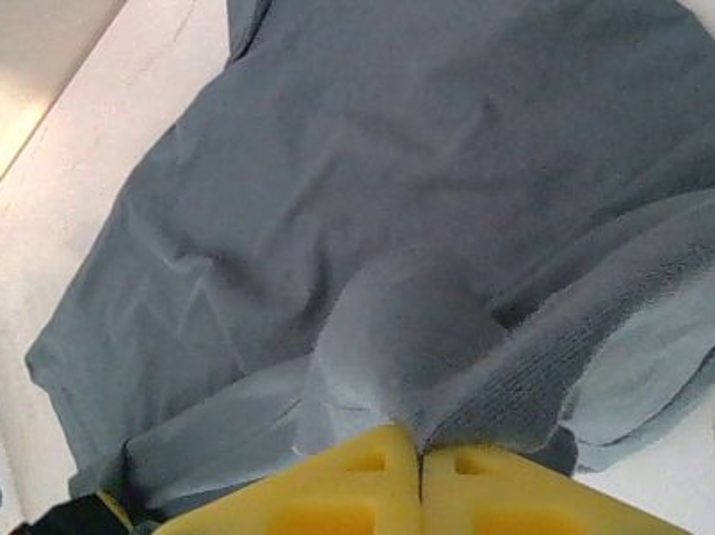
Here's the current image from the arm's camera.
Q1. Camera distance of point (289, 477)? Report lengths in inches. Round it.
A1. 3in.

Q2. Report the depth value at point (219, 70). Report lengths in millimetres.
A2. 495mm.

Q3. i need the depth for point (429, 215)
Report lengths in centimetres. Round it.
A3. 39cm.

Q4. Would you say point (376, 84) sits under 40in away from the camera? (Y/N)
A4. Y.

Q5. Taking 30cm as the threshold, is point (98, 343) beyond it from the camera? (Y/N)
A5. Y.

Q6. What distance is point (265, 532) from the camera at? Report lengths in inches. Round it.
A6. 3in.

